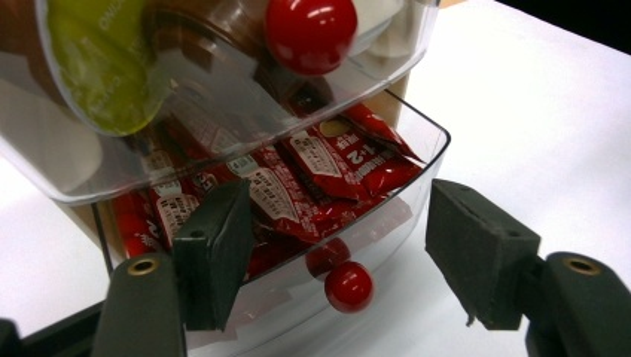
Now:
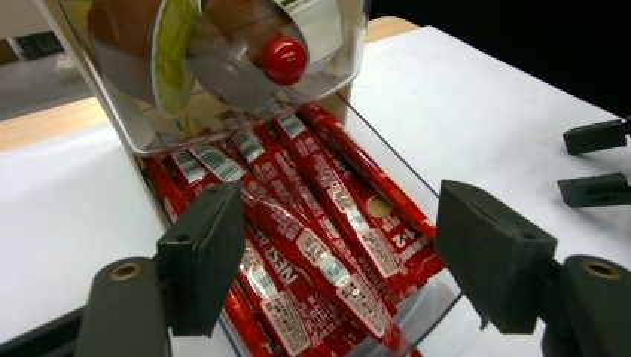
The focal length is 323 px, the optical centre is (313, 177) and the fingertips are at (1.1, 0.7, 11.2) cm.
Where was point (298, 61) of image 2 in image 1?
[340, 25]
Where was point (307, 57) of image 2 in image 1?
[356, 18]
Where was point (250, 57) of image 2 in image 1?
[249, 23]
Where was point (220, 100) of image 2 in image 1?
[200, 105]
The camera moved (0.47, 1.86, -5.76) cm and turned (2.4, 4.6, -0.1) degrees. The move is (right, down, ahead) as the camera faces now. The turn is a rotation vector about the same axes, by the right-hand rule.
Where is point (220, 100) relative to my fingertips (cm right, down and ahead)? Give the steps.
Same point in image 1: (200, 105)
Lens distortion: small
With the camera's turn undone = (200, 105) rotated by (-2.4, -4.6, 0.1) degrees = (171, 117)
Shift in x = 171 - 220 = -49 px
Pixels from centre = 171 - 313 = -142 px
Depth = (focal length × move right - pixels from centre × move ahead) / shift = (323 × 0.47 - (-142) × (-5.76)) / (-49) = (151.81 - 817.92) / (-49) = -666.11 / (-49) = 13.6 cm
Right of the camera = (x - centre x) × depth / focal length = (220 - 313) × 13.6 / 323 = -3.9 cm
Down from the camera = (y - centre y) × depth / focal length = (100 - 177) × 13.6 / 323 = -3.2 cm
Offset = (right, down, depth) - fingertips = (-3.9, -3.2, 13.6) - (1.1, 0.7, 11.2) = (-5.0, -3.9, 2.4) cm
If I closed now, would that point be between the fingertips? no
